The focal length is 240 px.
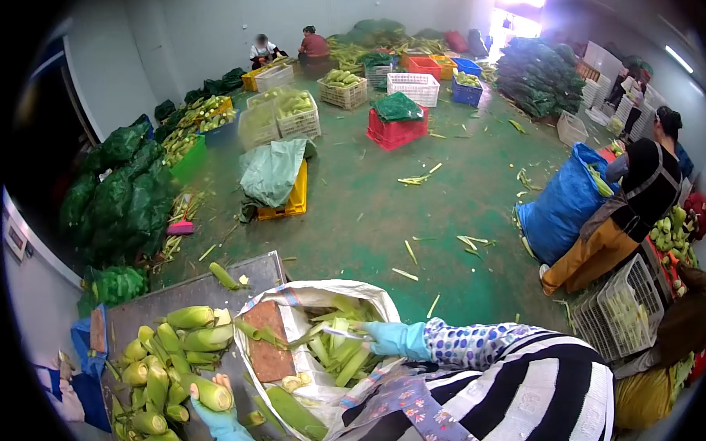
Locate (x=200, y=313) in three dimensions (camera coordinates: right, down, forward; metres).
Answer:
(-0.494, 0.296, 0.618)

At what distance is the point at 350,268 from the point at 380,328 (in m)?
1.08

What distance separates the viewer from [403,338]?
1.521ft

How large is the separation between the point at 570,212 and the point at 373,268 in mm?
1384

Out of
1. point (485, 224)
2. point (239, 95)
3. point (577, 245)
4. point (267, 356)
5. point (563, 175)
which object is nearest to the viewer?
point (267, 356)

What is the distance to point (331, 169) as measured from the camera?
2246mm

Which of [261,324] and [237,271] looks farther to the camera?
[237,271]

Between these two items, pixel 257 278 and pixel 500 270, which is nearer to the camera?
pixel 257 278

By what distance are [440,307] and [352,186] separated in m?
1.23

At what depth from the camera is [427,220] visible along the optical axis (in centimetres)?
177.8

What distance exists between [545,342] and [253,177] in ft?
6.40

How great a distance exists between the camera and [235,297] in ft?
2.34

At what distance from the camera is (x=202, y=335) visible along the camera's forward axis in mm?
580

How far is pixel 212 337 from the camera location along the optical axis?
58.0 cm

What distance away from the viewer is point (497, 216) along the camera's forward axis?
1.76m

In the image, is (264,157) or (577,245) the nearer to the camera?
(577,245)

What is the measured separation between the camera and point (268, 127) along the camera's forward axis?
8.011 feet

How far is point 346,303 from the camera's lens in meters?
0.82

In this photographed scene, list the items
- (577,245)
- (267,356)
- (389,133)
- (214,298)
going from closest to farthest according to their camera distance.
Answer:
(267,356) → (214,298) → (577,245) → (389,133)

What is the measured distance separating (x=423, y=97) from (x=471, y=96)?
79.0cm

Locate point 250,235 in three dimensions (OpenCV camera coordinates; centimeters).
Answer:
(-82.0, 12.2, 180.2)

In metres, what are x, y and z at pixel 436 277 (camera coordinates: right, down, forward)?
(0.552, 0.382, 1.509)

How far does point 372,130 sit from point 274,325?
7.193 ft
